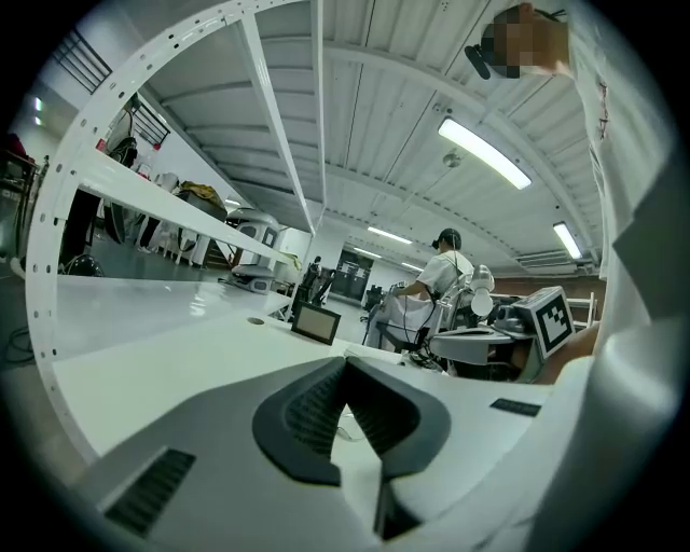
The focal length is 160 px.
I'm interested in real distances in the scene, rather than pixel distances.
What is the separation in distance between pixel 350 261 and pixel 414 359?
155.59 inches

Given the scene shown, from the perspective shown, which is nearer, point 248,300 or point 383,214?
point 248,300

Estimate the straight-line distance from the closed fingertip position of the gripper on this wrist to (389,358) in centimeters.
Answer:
50.1

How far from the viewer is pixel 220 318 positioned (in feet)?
1.345

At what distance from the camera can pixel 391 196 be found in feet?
8.996

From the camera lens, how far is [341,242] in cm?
453.4

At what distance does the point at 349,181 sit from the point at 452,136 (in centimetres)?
190.6

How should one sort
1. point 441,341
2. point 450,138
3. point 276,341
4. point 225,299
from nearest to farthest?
point 441,341, point 276,341, point 225,299, point 450,138

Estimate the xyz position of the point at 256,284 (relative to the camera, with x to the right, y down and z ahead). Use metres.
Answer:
(-0.806, 0.105, 1.393)

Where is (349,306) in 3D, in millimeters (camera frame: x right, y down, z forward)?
(172, 927, 4354)

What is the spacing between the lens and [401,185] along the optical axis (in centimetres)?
258.2

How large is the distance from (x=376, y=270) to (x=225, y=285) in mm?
3792

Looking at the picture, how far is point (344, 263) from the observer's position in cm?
439.5

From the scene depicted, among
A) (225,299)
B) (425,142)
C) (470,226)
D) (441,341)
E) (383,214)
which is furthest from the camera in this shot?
(383,214)

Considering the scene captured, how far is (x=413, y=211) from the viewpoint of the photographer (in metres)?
3.199

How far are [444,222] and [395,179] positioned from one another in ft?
5.014

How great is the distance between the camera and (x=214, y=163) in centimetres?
72.9

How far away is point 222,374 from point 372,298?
4238 mm

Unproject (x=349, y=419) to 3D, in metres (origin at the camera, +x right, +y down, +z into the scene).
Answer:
(0.010, 0.241, 0.212)

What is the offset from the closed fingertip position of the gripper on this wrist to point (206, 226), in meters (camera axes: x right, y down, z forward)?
(-0.351, -0.168, 0.219)

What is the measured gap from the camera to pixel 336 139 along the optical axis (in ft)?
6.472

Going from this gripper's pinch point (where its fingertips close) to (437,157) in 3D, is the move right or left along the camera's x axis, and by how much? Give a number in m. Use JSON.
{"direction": "right", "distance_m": 1.244}

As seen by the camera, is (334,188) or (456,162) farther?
(334,188)

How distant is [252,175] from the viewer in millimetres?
853

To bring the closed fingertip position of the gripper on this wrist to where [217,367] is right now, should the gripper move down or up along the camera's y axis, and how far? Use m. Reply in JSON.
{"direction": "down", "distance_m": 0.115}

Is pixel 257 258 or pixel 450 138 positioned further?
pixel 257 258

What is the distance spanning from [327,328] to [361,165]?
2739 millimetres
